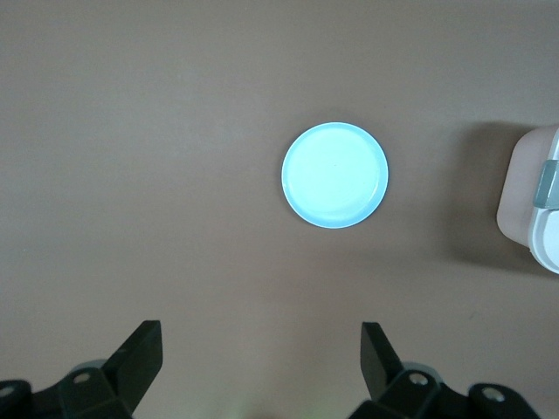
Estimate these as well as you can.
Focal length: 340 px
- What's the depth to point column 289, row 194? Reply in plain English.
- I'd estimate 0.61 m.
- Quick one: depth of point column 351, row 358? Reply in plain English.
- Looks like 0.66 m.
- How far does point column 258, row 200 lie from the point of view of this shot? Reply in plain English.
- That's 0.63 m.
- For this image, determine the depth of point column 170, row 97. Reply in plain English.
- About 0.61 m.
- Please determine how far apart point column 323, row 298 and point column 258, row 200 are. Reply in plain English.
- That's roughly 0.23 m.
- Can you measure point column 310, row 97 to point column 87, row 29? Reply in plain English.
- Estimated: 0.42 m.
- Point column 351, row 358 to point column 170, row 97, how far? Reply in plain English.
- It comes to 0.60 m.
